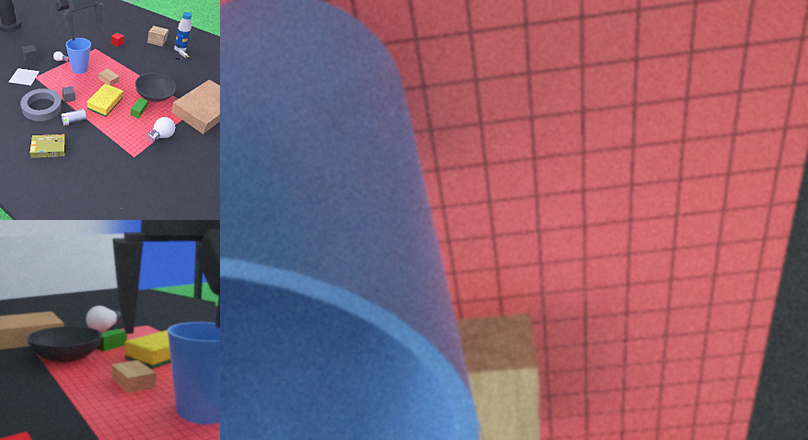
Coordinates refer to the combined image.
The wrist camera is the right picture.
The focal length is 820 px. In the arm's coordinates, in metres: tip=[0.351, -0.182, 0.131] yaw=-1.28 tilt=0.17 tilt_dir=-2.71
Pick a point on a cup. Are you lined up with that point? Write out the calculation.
Cup: pixel (225, 360)
Spot straight below the gripper: (466, 36)
Error right in the picture ~ -0.051 m
Error up in the picture ~ -0.046 m
Picture right, in the arm's axes = (cos(yaw), sin(yaw)) = (cos(-1.28), sin(-1.28)) = (0.287, -0.958)
Picture up, in the arm's axes = (-sin(yaw), cos(yaw)) = (0.958, 0.287)
Move = error right * picture right + error up * picture up = -0.051 * (0.287, -0.958) + (-0.046) * (0.958, 0.287) = (-0.059, 0.036) m
Target = tip + move = (0.351, -0.182) + (-0.059, 0.036) = (0.292, -0.146) m
Distance to move = sqrt((-0.059)**2 + 0.036**2) = 0.069 m
Lined up (within 0.02 m)? 0.069 >= 0.02, so no
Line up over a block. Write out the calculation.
Block: pixel (502, 393)
Spot straight below the gripper: (466, 36)
Error right in the picture ~ 0.014 m
Error up in the picture ~ -0.101 m
Picture right, in the arm's axes = (cos(yaw), sin(yaw)) = (cos(-1.28), sin(-1.28)) = (0.287, -0.958)
Picture up, in the arm's axes = (-sin(yaw), cos(yaw)) = (0.958, 0.287)
Move = error right * picture right + error up * picture up = 0.014 * (0.287, -0.958) + (-0.101) * (0.958, 0.287) = (-0.093, -0.042) m
Target = tip + move = (0.351, -0.182) + (-0.093, -0.042) = (0.258, -0.224) m
Distance to move = sqrt((-0.093)**2 + (-0.042)**2) = 0.102 m
Lined up before moving (within 0.02 m)? 0.102 >= 0.02, so no
